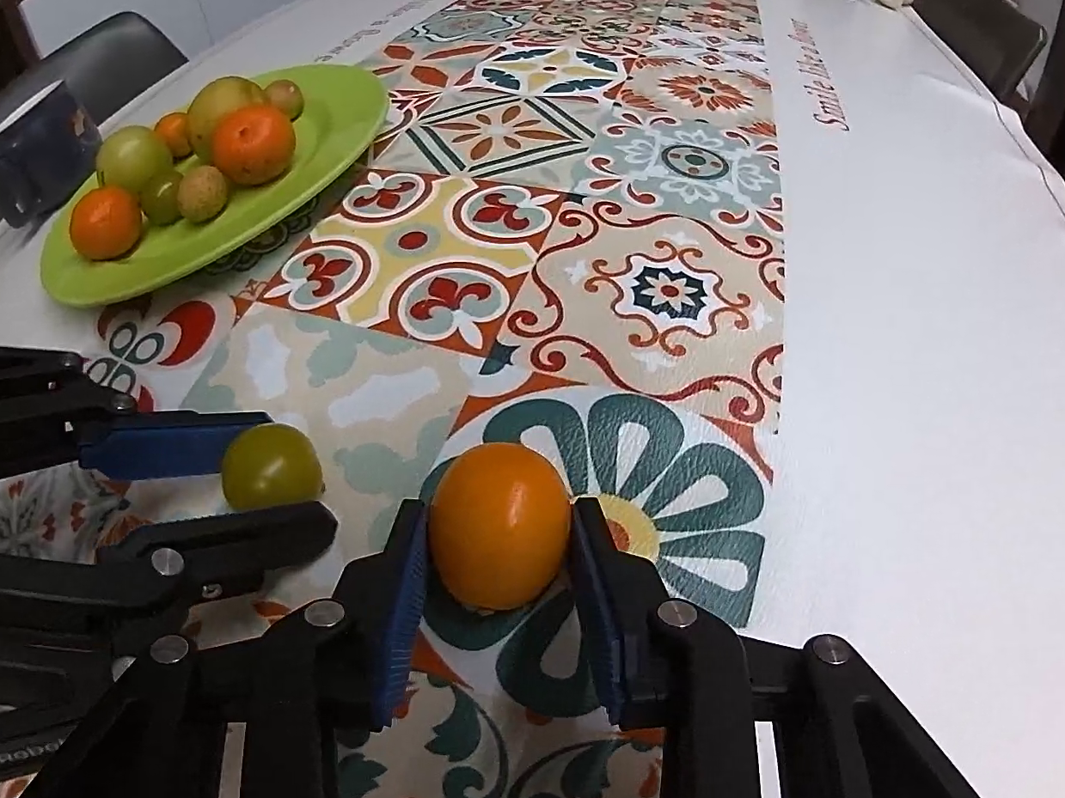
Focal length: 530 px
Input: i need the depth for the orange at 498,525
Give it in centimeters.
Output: 10.2 centimeters
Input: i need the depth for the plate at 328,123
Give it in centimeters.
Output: 25.4 centimeters
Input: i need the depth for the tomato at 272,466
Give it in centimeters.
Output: 12.1 centimeters
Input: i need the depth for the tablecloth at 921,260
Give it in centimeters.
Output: 17.8 centimeters
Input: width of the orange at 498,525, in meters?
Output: 0.030 meters
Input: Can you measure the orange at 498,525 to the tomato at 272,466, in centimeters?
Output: 5.9 centimeters
